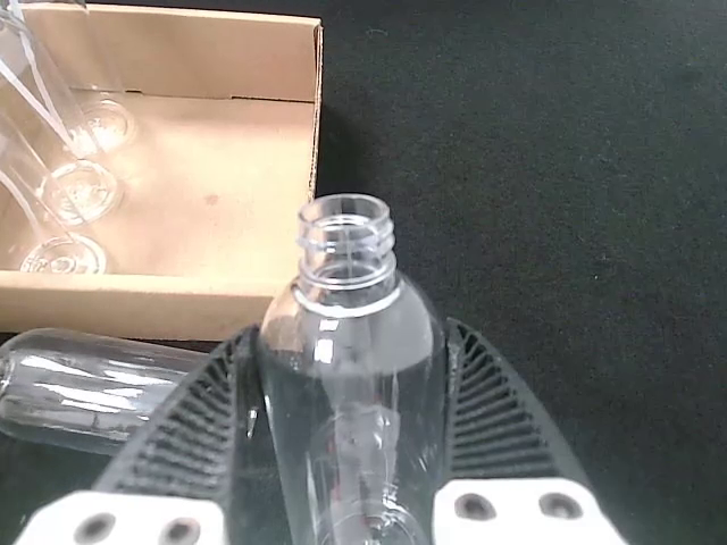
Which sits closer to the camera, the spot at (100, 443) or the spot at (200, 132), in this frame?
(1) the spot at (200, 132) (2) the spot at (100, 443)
(2)
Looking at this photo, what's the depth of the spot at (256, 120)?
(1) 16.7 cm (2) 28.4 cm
(2)
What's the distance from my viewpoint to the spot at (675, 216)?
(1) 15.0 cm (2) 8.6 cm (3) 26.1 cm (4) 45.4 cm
(3)
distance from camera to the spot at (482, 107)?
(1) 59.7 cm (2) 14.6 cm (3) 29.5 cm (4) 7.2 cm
(3)
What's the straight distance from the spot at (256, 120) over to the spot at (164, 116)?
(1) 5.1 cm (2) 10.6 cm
(1)
